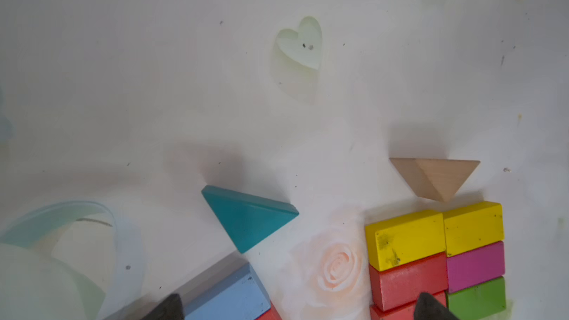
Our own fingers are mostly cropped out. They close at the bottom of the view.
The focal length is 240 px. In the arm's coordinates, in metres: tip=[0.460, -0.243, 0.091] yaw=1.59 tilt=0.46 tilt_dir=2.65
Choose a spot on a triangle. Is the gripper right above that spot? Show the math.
Triangle: at (249, 215)
Where the gripper would land: (276, 240)
Gap right in the picture ≈ -0.020 m
Gap up in the picture ≈ 0.024 m
Picture right, in the arm's axes = (cos(yaw), sin(yaw)) = (cos(1.59), sin(1.59)) = (-0.019, 1.000)
Picture up, in the arm's axes = (-sin(yaw), cos(yaw)) = (-1.000, -0.019)
Move = gap right × picture right + gap up × picture up = -0.020 × (-0.019, 1.000) + 0.024 × (-1.000, -0.019) = (-0.024, -0.020) m
Goal = tip + move = (0.460, -0.243) + (-0.024, -0.020) = (0.436, -0.263) m
Distance to move = √((-0.024)² + (-0.020)²) = 0.031 m
Lined up (within 0.02 m)? 0.031 ≥ 0.02, so no
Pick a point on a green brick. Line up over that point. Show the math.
Green brick: at (476, 302)
Where the gripper would land: (276, 240)
Gap right in the picture ≈ 0.171 m
Gap up in the picture ≈ -0.061 m
Picture right, in the arm's axes = (cos(yaw), sin(yaw)) = (cos(1.59), sin(1.59)) = (-0.019, 1.000)
Picture up, in the arm's axes = (-sin(yaw), cos(yaw)) = (-1.000, -0.019)
Move = gap right × picture right + gap up × picture up = 0.171 × (-0.019, 1.000) + (-0.061) × (-1.000, -0.019) = (0.058, 0.172) m
Goal = tip + move = (0.460, -0.243) + (0.058, 0.172) = (0.518, -0.071) m
Distance to move = √(0.058² + 0.172²) = 0.182 m
Already lined up (within 0.02 m)? 0.182 ≥ 0.02, so no
